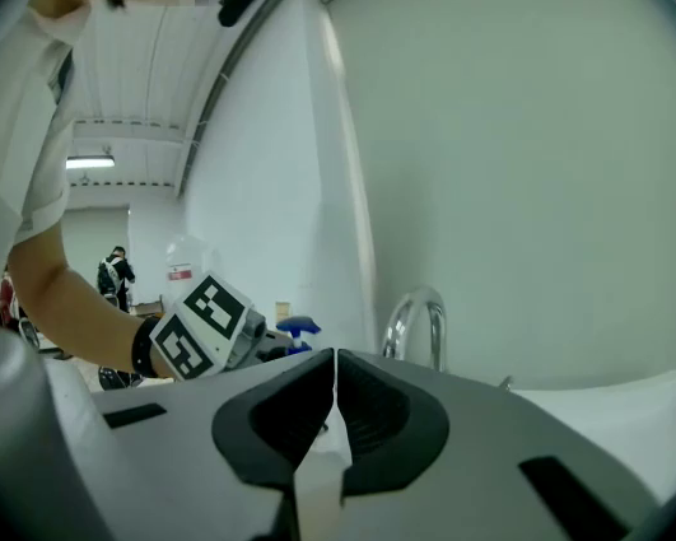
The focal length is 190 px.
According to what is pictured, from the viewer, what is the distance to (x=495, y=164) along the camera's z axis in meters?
0.311

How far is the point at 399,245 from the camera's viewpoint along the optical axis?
19.49 inches

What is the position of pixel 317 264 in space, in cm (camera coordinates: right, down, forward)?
(-5.3, -1.6, 49.5)

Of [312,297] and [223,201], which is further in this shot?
[223,201]

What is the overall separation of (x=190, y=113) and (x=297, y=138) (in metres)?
1.999

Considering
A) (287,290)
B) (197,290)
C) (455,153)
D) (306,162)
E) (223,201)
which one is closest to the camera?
(197,290)

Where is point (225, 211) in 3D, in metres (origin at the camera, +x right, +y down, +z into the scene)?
(-0.658, -0.337, 1.005)

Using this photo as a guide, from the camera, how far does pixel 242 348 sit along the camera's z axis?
0.600ft

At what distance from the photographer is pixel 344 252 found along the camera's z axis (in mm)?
508

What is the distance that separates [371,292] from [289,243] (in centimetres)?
28.8

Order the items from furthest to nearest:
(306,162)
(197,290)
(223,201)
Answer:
(223,201) → (306,162) → (197,290)

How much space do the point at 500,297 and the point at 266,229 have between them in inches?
28.56

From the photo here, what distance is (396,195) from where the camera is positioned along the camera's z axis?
48.1 cm

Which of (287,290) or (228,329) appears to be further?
(287,290)

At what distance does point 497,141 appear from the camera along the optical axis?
297 mm

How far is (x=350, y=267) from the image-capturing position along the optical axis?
20.56 inches

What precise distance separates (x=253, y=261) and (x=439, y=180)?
728mm

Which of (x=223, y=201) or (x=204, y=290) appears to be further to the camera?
(x=223, y=201)

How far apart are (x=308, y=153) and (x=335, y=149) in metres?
0.083

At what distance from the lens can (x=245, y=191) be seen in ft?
2.586

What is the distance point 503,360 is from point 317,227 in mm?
550

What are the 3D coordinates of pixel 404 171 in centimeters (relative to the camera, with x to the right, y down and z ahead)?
(17.6, -26.2, 45.7)

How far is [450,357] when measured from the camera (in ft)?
1.384
